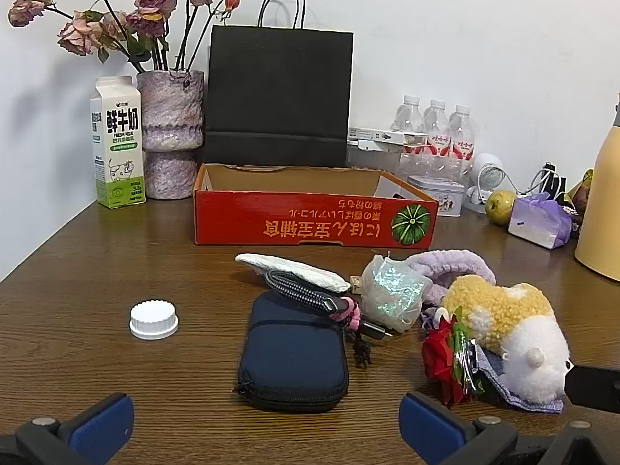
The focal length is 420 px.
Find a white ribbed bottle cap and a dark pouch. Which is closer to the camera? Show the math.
White ribbed bottle cap: at (152, 320), depth ≈ 32.4 cm
Dark pouch: at (292, 368), depth ≈ 26.3 cm
Depths: 26.3 < 32.4
Closer: dark pouch
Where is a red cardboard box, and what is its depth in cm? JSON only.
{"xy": [351, 207], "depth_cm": 51.6}
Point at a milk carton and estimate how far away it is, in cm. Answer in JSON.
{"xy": [115, 104], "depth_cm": 61.3}
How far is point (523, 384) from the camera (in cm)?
24.6
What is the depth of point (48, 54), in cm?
69.1
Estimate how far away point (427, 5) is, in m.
0.680
